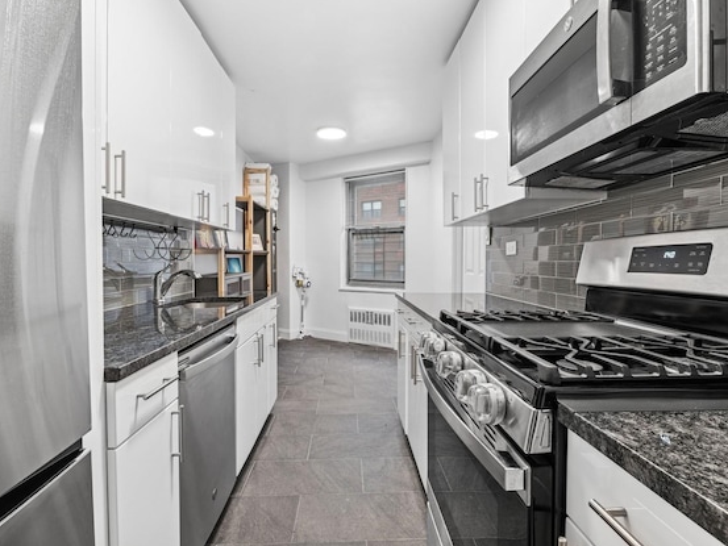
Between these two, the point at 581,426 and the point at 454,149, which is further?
the point at 454,149

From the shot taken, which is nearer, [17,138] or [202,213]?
[17,138]

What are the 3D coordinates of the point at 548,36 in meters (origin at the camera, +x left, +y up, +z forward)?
(-0.55, 0.71, 1.22)

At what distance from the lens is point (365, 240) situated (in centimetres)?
539

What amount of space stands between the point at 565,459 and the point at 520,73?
1.27 metres

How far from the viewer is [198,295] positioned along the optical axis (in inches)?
121

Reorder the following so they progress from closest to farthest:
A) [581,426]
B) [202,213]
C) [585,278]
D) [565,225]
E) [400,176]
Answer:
[581,426] < [585,278] < [565,225] < [202,213] < [400,176]

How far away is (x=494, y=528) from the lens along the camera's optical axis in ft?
2.78

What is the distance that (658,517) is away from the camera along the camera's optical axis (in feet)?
1.51

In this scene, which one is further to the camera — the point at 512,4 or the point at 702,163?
the point at 512,4

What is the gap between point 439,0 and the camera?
2.11 m

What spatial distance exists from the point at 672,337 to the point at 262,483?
1879mm

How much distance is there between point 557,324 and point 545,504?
29.5 inches

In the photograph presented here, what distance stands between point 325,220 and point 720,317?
484cm

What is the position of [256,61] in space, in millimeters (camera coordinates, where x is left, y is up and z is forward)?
(735, 1436, 2686)

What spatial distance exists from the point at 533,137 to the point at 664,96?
558 mm

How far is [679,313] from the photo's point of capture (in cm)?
110

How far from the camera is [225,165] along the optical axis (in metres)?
2.61

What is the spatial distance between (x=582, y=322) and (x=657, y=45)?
793 mm

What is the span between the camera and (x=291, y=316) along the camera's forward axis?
216 inches

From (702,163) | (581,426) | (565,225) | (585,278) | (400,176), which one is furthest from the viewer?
(400,176)

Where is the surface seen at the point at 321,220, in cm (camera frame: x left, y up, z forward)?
(60, 74, 558)

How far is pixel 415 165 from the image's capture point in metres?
4.80
